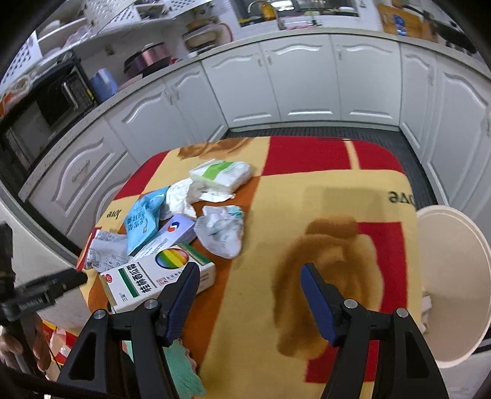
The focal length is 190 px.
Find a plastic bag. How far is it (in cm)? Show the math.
Pixel: (218, 230)
Edges: (194, 230), (242, 232)
Apparent size = √((242 - 194)² + (232 - 230)²) = 48 px
Real size ≈ 5.0 cm
Depth = focal length × real size / apparent size = 190 × 5.0 / 48 = 19.8 cm
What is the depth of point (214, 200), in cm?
24.9
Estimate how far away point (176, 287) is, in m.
0.09
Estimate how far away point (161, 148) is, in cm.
87.7
